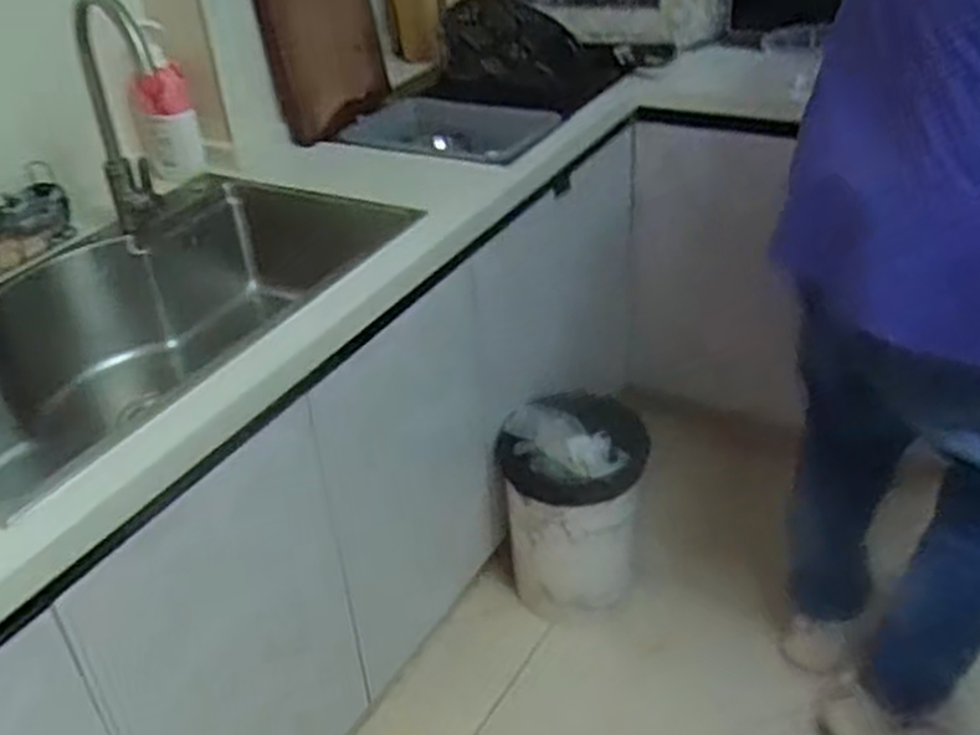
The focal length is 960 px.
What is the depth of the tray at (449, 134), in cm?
181.3
